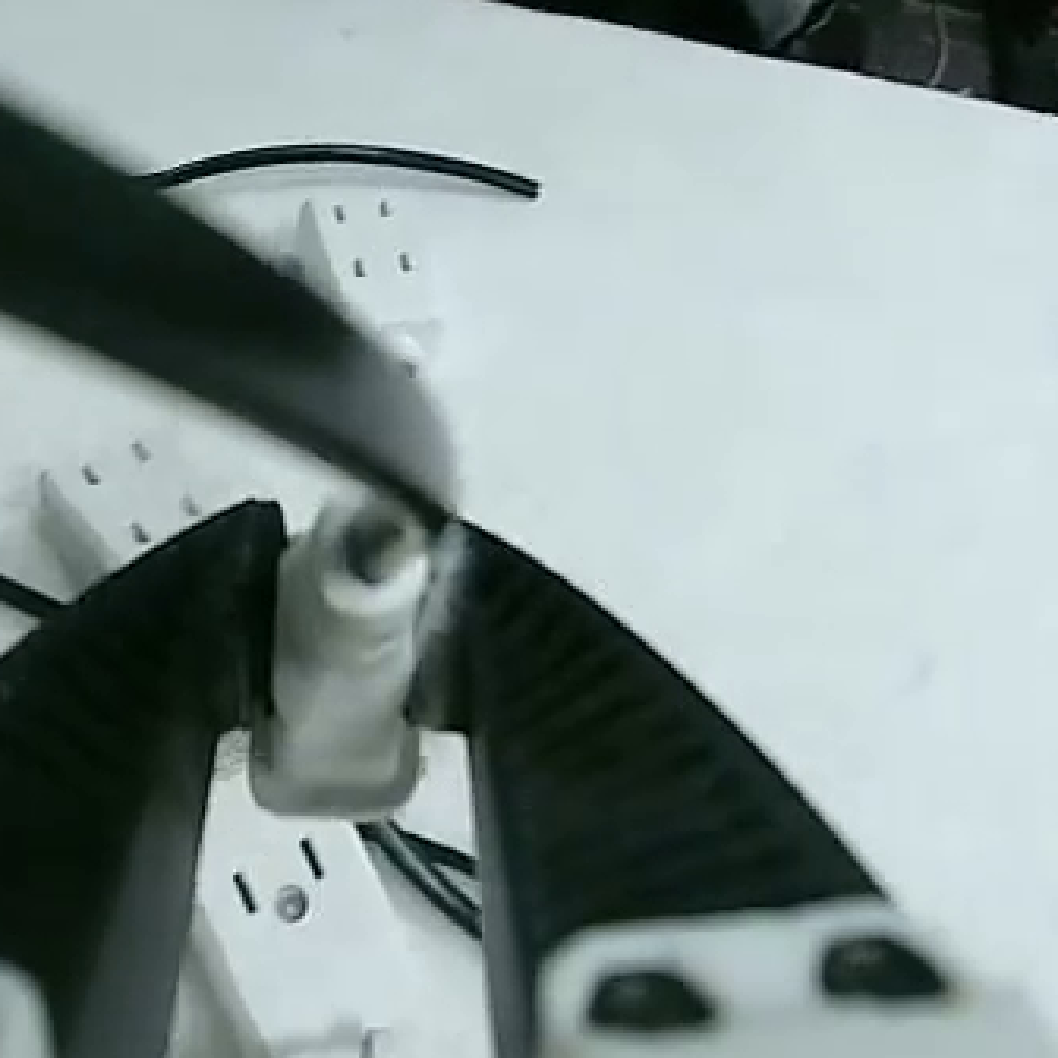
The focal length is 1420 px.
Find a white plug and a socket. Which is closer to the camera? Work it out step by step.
White plug: at (341, 662), depth: about 12.2 cm
Socket: at (288, 898), depth: about 23.4 cm
Compare the depths: 12.2 < 23.4
Answer: white plug
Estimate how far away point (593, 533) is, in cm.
32.4
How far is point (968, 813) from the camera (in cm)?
28.2
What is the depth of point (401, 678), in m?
0.125
